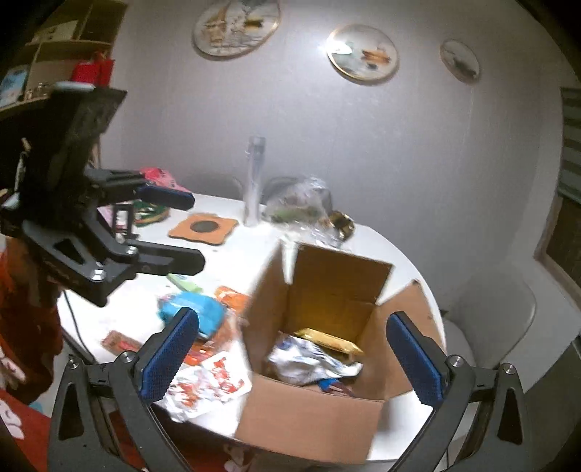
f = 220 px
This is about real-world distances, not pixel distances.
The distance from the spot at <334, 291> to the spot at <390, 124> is 115.6cm.
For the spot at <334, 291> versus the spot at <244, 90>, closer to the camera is the spot at <334, 291>.
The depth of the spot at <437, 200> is 115.7cm.
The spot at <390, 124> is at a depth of 102.5cm.
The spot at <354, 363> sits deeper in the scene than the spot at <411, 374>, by 21.0cm.
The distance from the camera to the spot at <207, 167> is 132.7cm.
